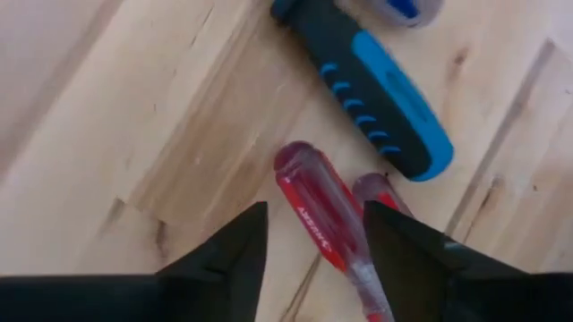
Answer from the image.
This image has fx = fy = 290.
What's the z-distance of the blue-and-black handle seen at (372,75) from the camera?
Answer: Approximately 13.3 cm
How far off is the red screwdriver seen at (313,206) from the blue-and-black handle seen at (372,75)?
Answer: Approximately 6.7 cm
Is the point at (372,240) nearer the camera than the point at (103,172) is?
Answer: Yes
Depth estimate for the point at (74,108), please.
Answer: Approximately 13.3 cm
Is it the point at (399,275) or the red screwdriver seen at (313,206) that's closer to the camera?
Answer: The point at (399,275)
How much distance separates the camera from the point at (291,103)?
Answer: Approximately 15.7 cm
